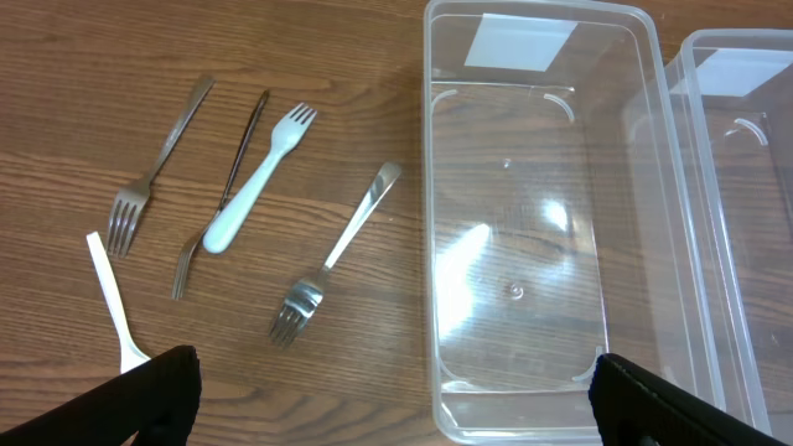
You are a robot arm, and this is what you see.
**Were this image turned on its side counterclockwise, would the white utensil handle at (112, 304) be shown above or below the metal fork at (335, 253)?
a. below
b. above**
a

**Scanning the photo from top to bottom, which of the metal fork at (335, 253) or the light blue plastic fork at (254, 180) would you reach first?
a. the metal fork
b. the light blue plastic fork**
b

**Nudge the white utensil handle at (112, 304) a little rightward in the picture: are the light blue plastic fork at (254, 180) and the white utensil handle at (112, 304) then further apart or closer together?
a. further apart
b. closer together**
b

